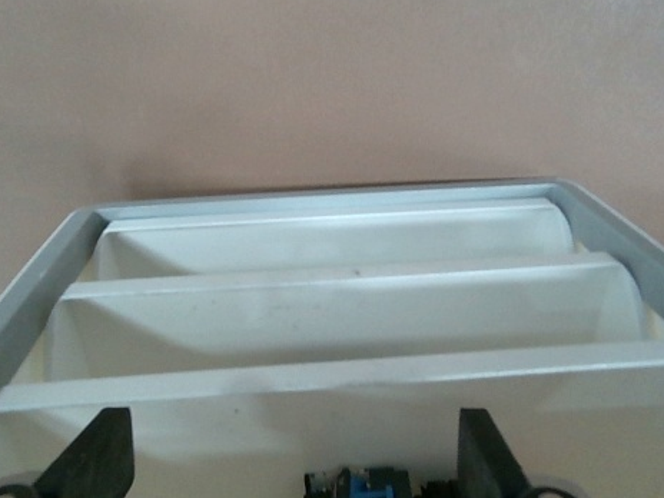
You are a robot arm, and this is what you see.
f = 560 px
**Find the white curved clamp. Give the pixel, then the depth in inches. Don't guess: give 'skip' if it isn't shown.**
skip

**The spot at pixel (561, 142) is how far from the camera, in inches?**
12.3 inches.

**Please give distance of the spot at pixel (76, 252) from the spot at pixel (351, 248). Use inches.**
5.6 inches.

**Camera-to-top drawer near (284, 432) range, in inches? Don't guess: give 'skip' if it isn't shown.**
7.8 inches.

